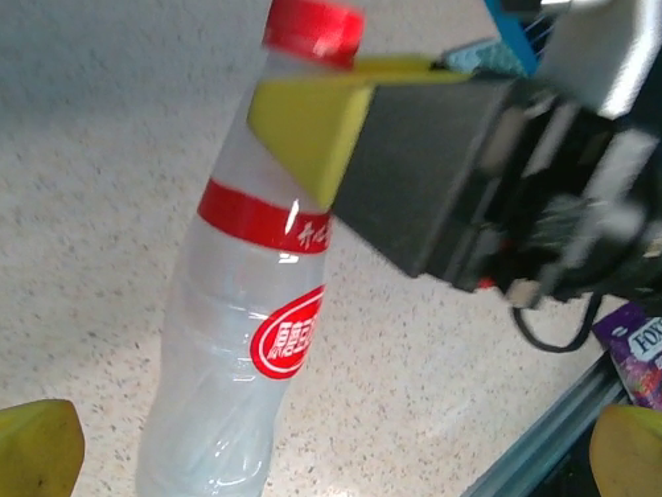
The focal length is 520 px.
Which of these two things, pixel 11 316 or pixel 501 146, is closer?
pixel 501 146

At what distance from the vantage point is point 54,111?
1.160 ft

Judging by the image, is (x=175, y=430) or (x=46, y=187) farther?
(x=46, y=187)

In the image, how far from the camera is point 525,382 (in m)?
0.52

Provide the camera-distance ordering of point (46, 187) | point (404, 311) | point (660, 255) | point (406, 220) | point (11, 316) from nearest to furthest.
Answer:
point (406, 220), point (660, 255), point (11, 316), point (46, 187), point (404, 311)

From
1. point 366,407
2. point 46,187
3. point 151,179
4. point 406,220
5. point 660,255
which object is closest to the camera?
point 406,220

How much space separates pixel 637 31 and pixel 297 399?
0.32 metres

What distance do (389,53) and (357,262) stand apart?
0.24 metres

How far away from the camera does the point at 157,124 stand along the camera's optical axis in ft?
1.28

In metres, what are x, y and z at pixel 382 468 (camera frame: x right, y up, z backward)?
(0.041, -0.177, -0.414)

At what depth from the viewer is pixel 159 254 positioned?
14.43 inches

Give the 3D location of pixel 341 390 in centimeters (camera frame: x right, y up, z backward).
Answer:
(0.8, -11.4, -41.3)

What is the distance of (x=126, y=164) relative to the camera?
0.37 meters

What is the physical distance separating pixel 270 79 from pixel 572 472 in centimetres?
50.8

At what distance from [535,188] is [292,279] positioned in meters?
0.08

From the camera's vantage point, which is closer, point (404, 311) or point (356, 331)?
point (356, 331)

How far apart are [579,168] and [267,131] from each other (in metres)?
0.09

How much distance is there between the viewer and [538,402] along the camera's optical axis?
522mm

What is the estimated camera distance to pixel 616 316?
619mm

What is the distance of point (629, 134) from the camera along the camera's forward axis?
5.11 inches

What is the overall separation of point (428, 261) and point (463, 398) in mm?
363

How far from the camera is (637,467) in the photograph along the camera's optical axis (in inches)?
3.19

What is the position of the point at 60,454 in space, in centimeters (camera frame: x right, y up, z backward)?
(-4.6, -3.5, -8.7)
